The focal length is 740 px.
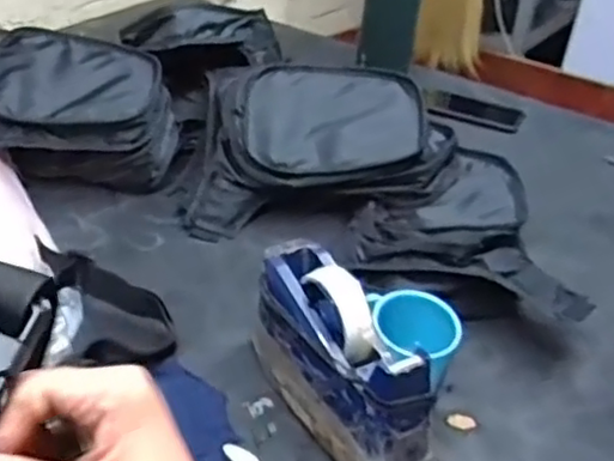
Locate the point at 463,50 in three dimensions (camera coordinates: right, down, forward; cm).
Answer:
(38.5, -45.2, 189.4)

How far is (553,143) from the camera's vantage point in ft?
3.890

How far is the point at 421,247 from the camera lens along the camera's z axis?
823 millimetres

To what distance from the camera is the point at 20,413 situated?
28.1 cm

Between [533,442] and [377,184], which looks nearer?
[533,442]

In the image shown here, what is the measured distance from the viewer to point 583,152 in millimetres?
1176

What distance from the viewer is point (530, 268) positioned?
821mm

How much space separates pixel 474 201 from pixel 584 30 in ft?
4.313

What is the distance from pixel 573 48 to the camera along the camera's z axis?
6.774 feet

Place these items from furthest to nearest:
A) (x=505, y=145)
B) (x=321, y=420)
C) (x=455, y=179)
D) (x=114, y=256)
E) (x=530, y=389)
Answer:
(x=505, y=145) > (x=455, y=179) > (x=114, y=256) > (x=530, y=389) > (x=321, y=420)

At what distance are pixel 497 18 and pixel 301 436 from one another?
5.229 feet

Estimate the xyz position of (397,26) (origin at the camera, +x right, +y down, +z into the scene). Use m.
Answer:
(0.142, -0.326, 1.191)

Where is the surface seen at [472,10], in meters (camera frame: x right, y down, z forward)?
(0.395, -0.538, 1.834)

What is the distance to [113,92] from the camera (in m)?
0.909

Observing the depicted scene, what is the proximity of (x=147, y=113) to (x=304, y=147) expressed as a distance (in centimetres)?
20.0

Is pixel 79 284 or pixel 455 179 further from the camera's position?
pixel 455 179

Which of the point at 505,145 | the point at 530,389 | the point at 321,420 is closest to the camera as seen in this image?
the point at 321,420

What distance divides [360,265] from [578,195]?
0.456 m

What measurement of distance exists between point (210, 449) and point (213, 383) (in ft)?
0.260

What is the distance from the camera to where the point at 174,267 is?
843 millimetres

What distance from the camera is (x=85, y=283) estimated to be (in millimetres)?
771

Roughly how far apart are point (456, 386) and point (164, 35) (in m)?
0.567

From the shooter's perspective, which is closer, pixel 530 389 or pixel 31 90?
pixel 530 389
